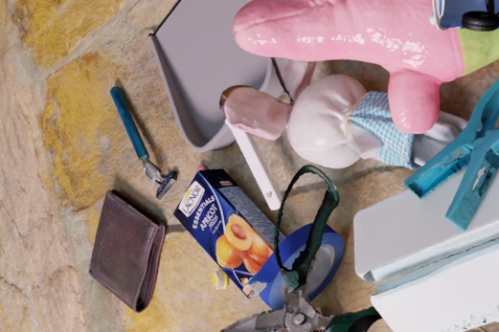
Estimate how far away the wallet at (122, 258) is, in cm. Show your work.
Edge pixels: (107, 191), (142, 311)
Physical size ≈ 14.9 cm
Size in the image = √((142 - 107)² + (311 - 191)²) = 125 px
Focal length ≈ 880 px
Depth = focal length × physical size / size in the image = 880 × 14.9 / 125 = 104.9 cm
